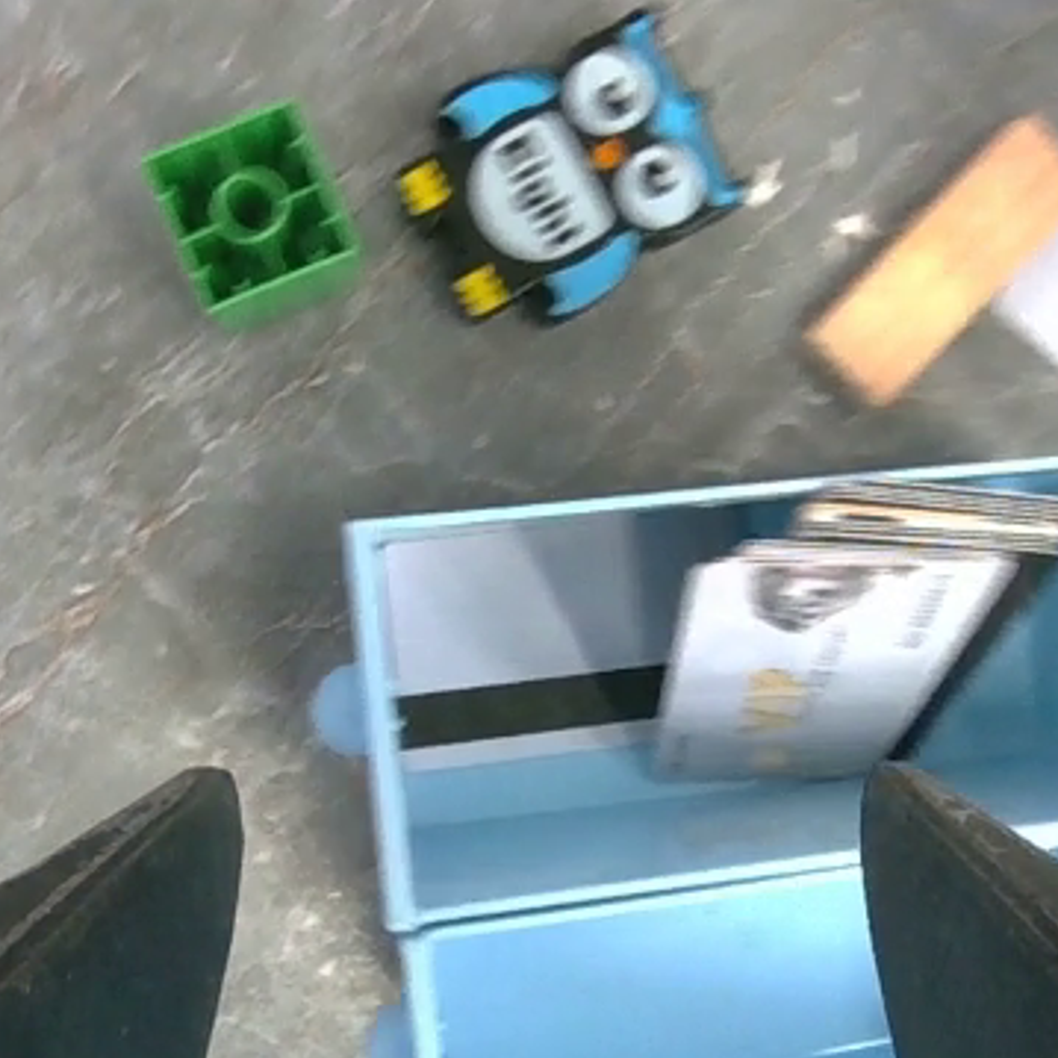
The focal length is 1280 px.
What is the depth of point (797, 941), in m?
0.32
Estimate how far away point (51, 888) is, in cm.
10.3
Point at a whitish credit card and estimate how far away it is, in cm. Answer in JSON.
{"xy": [823, 629], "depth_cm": 25.6}
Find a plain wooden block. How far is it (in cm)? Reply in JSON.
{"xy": [1006, 201], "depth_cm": 29.8}
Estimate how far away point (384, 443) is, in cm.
29.7
